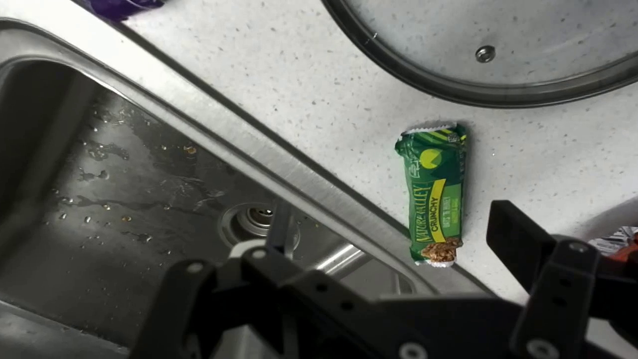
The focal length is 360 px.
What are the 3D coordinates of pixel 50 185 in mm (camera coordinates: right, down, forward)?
(-351, 13, 469)

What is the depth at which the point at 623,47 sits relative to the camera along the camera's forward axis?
0.219 m

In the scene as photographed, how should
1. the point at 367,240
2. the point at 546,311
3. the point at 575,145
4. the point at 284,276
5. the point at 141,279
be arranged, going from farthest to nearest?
the point at 141,279 > the point at 367,240 > the point at 575,145 > the point at 284,276 > the point at 546,311

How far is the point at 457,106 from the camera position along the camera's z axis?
0.248 metres

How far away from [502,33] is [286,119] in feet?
0.481

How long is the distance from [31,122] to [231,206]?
23.3cm

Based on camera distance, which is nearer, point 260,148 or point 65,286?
point 260,148

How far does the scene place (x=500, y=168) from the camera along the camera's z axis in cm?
27.7

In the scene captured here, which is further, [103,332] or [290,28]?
[103,332]

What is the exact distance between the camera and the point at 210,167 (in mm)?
454

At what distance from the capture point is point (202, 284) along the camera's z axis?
0.099m

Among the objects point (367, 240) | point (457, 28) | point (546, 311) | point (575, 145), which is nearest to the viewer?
point (546, 311)

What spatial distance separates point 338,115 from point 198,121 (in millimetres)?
102

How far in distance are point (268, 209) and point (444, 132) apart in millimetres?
311

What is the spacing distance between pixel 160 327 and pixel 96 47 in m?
0.218

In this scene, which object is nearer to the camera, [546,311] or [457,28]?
[546,311]

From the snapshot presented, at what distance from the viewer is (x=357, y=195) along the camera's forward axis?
0.302 metres

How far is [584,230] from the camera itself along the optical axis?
12.33 inches

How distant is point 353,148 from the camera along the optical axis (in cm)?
27.2

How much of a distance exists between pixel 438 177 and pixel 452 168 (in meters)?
0.011

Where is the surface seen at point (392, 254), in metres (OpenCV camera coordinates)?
(0.066, 0.075, 0.345)

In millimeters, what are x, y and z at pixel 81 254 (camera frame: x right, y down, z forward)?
(-349, 115, 529)

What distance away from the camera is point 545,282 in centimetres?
9.0
